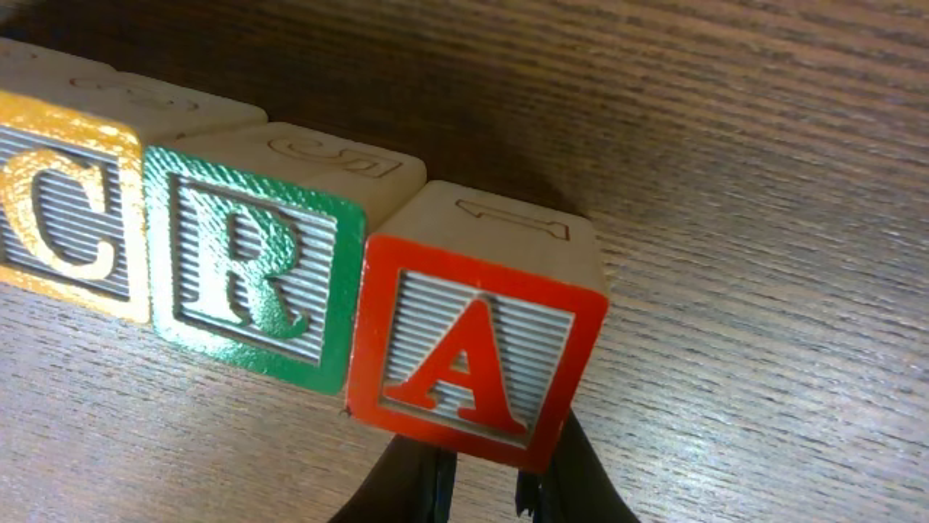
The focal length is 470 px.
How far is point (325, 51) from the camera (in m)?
0.079
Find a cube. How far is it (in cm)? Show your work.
Position in the image: (472, 342)
Endpoints: (362, 291), (590, 353)
Size in the image = sqrt((590 - 362)^2 + (353 - 291)^2) = 236 px
True size: about 2.9 cm
Distance from the camera = focal length * true size / size in the image = 470 * 2.9 / 236 = 5.8 cm
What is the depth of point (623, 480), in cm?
10.1
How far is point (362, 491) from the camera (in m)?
0.059
